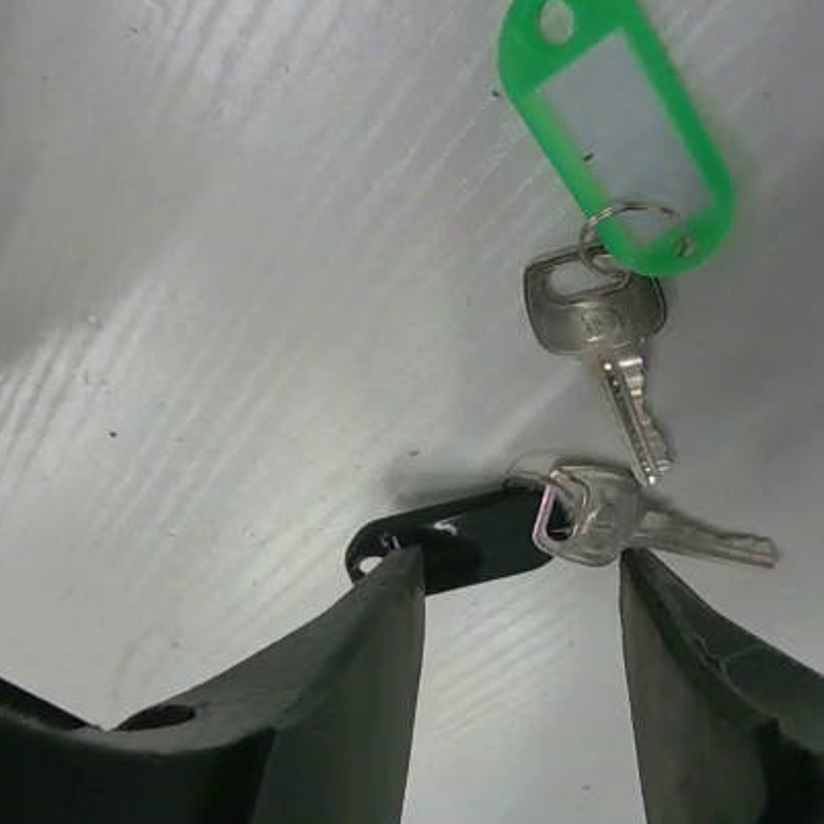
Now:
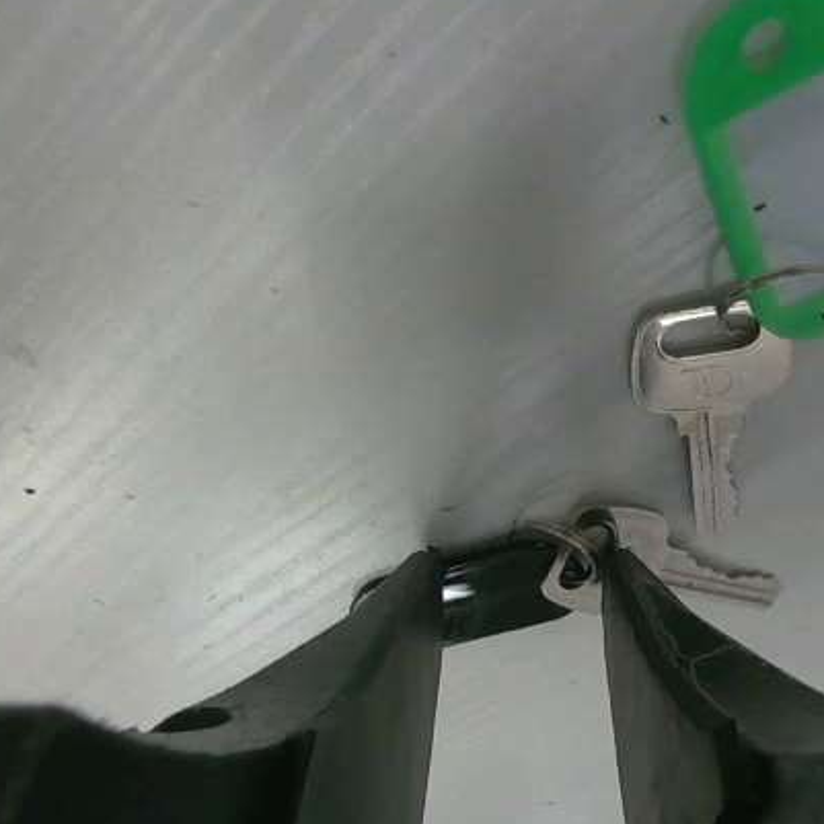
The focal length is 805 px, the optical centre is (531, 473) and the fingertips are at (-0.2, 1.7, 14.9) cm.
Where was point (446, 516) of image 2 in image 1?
[419, 461]
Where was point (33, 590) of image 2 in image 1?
[126, 521]
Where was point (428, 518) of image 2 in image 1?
[403, 462]
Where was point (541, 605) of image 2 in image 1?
[534, 553]
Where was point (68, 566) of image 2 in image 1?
[147, 500]
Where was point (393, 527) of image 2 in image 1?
[376, 470]
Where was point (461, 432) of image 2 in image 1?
[413, 381]
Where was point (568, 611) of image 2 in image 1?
[556, 557]
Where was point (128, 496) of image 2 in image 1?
[178, 439]
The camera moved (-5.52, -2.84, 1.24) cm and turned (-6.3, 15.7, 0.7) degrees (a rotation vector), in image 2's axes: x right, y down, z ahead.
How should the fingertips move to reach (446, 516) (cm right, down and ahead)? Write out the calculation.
Same point in image 1: (419, 461)
Lens distortion: small
Without the rotation = (419, 461) rotated by (6.3, -15.7, -0.7) degrees = (176, 370)
Disparity in x = 176 - 446 = -270 px
Pixels from centre = 176 - 531 = -355 px
Depth = (focal length * move right - pixels from centre * move ahead) / disparity = (805 * (-5.52) - (-355) * 1.24) / (-270) = (-4443.6 - (-440.2)) / (-270) = -4003.4 / (-270) = 14.8 cm
Right of the camera = (x - centre x) * depth / focal length = (446 - 531) * 14.8 / 805 = -1.6 cm
Down from the camera = (y - centre y) * depth / focal length = (516 - 473) * 14.8 / 805 = 0.8 cm
Offset = (right, down, depth) - fingertips = (-1.6, 0.8, 14.8) - (-0.2, 1.7, 14.9) = (-1.4, -0.9, -0.1) cm
Between the fingers? maybe
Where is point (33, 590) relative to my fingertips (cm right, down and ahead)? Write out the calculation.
Same point in image 1: (126, 521)
Lens distortion: small
Without the rotation = (126, 521) rotated by (6.3, -15.7, -0.7) degrees = (-203, 440)
Disparity in x = -203 - 33 = -236 px
Pixels from centre = -203 - 531 = -734 px
Depth = (focal length * move right - pixels from centre * move ahead) / disparity = (805 * (-5.52) - (-734) * 1.24) / (-236) = (-4443.6 - (-910.16)) / (-236) = -3533.44 / (-236) = 15.0 cm
Right of the camera = (x - centre x) * depth / focal length = (33 - 531) * 15.0 / 805 = -9.3 cm
Down from the camera = (y - centre y) * depth / focal length = (590 - 473) * 15.0 / 805 = 2.2 cm
Offset = (right, down, depth) - fingertips = (-9.3, 2.2, 15.0) - (-0.2, 1.7, 14.9) = (-9.1, 0.5, 0.1) cm
Between the fingers? no
